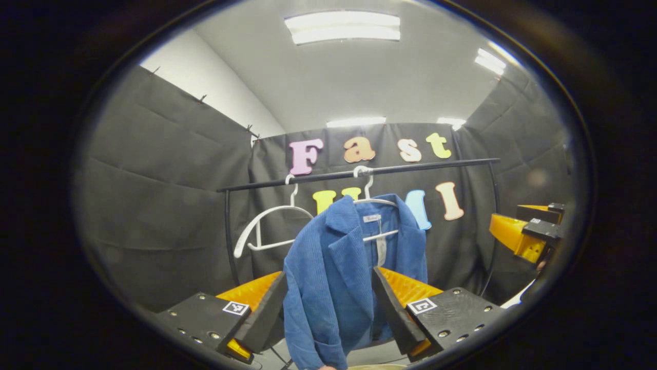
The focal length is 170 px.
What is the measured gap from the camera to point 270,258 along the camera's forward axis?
3.238 ft

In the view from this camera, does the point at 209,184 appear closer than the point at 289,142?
Yes

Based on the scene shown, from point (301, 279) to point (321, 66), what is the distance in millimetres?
2449

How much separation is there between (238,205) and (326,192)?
0.653 meters

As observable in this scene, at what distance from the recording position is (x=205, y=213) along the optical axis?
31.26 inches

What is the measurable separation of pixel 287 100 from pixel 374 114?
1517mm

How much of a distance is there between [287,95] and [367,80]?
1326 mm

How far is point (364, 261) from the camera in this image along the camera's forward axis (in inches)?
10.91

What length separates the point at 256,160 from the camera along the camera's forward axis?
131.6cm

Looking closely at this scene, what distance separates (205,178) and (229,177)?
8.76 inches

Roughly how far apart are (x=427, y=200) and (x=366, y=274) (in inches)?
32.74

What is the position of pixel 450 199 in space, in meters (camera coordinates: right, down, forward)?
(0.781, 0.095, 0.831)

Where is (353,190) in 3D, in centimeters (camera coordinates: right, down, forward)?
(17.1, 3.3, 106.0)

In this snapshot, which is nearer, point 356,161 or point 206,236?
point 206,236

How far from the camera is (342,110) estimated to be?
2531 millimetres

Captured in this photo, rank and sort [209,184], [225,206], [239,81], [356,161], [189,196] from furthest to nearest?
[239,81] > [356,161] > [209,184] > [189,196] > [225,206]

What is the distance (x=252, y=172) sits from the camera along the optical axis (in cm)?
125.4

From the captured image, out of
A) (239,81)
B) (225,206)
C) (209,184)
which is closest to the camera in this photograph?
(225,206)

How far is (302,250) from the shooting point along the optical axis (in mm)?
273

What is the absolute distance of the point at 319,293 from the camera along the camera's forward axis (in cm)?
24.6

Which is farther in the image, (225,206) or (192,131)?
(192,131)

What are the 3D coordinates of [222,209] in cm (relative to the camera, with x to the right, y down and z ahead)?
(-70.8, 17.5, 93.5)

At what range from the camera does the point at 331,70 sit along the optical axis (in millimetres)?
1693
